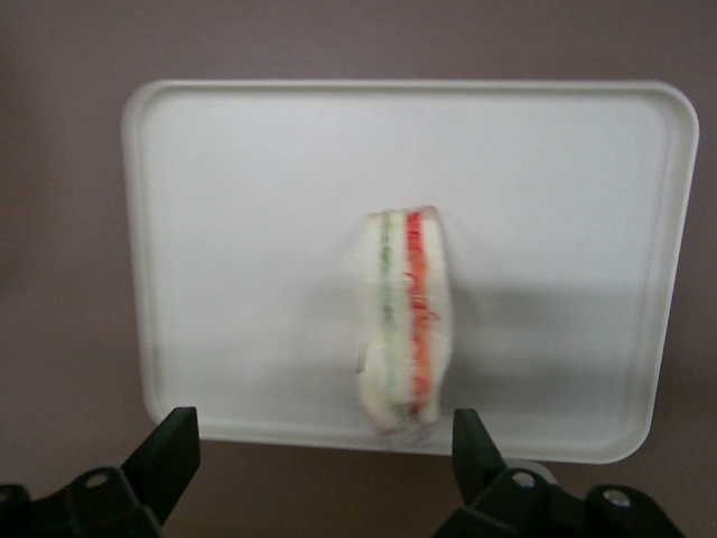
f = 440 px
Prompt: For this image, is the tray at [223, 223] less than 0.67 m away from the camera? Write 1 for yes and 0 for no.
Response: 1

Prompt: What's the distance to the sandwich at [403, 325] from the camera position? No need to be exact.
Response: Roughly 0.27 m from the viewpoint.

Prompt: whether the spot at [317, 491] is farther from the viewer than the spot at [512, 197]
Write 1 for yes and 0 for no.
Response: 1

